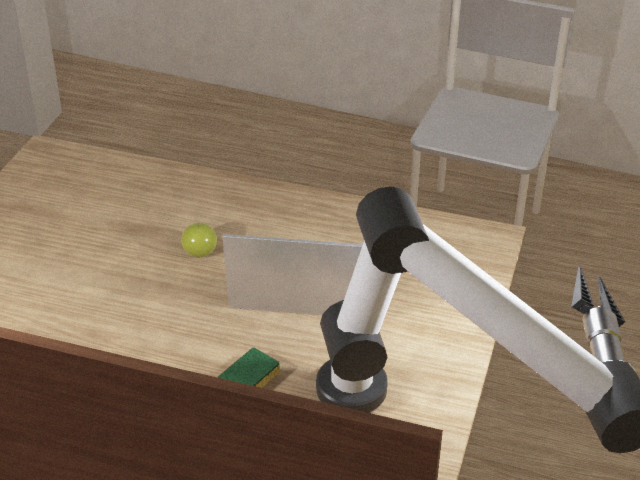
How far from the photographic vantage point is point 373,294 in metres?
2.05

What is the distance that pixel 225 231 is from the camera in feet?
8.72

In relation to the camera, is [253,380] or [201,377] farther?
[253,380]

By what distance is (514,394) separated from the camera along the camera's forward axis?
353.7 cm

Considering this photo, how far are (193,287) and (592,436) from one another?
4.961 ft

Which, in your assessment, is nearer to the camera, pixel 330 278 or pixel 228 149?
pixel 330 278

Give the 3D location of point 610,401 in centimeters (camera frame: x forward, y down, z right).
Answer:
(188.5, 27.2, 48.9)

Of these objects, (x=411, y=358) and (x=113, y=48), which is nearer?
(x=411, y=358)

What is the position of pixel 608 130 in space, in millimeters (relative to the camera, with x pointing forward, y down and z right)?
(4406, -431, 1134)

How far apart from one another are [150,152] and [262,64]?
655 millimetres

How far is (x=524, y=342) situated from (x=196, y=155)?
282.4 centimetres

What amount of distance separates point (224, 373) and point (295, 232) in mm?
513

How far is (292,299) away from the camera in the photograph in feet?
7.88

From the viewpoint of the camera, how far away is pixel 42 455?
1798 millimetres

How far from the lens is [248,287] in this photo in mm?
2392

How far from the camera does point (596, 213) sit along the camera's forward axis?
427.6 centimetres

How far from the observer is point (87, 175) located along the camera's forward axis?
283.3 centimetres
